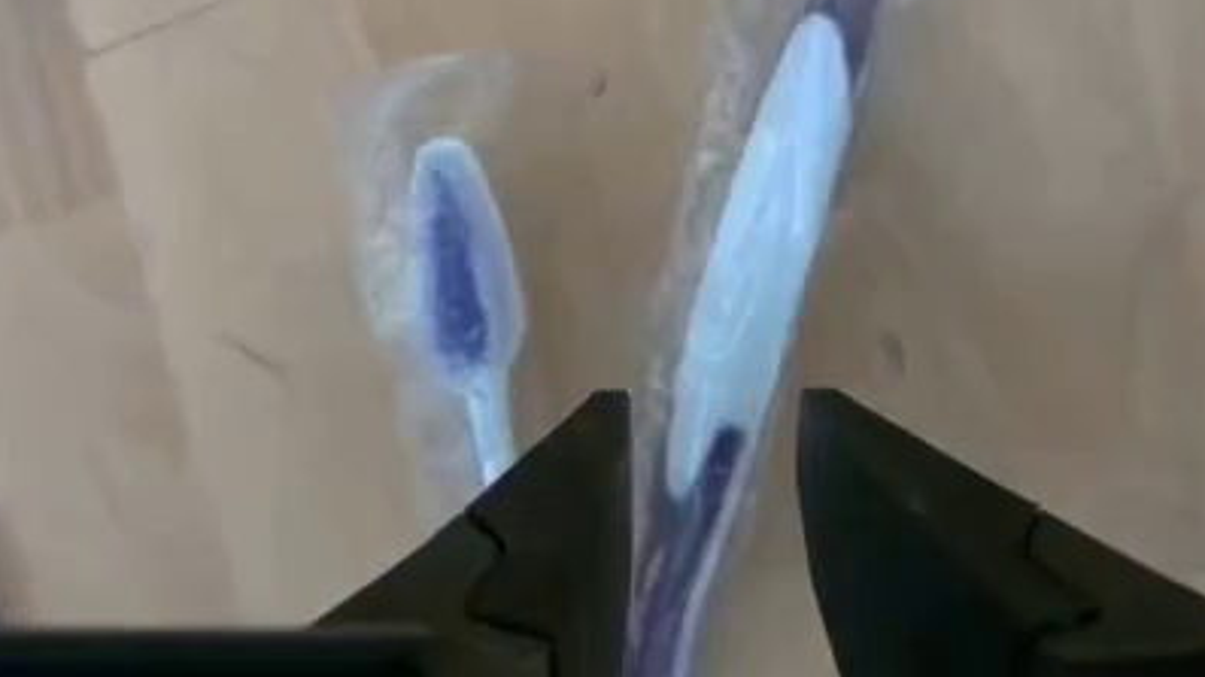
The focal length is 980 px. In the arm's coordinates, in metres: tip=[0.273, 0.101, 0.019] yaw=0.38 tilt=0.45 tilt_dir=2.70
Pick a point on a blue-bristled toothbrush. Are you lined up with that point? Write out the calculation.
Blue-bristled toothbrush: at (748, 302)
Spot straight below the gripper: (725, 410)
Offset right in the image ≈ 0.002 m
Offset up in the image ≈ 0.013 m
Image right, in the arm's axes = (cos(yaw), sin(yaw)) = (cos(0.38), sin(0.38)) = (0.929, 0.371)
Image up, in the arm's axes = (-sin(yaw), cos(yaw)) = (-0.371, 0.929)
Move = offset right · image right + offset up · image up = 0.002 · (0.929, 0.371) + 0.013 · (-0.371, 0.929) = (-0.003, 0.013) m
Target = tip + move = (0.273, 0.101) + (-0.003, 0.013) = (0.270, 0.114) m
Distance to move = √((-0.003)² + 0.013²) = 0.013 m
Lined up (within 0.02 m)? 0.013 < 0.02, so yes
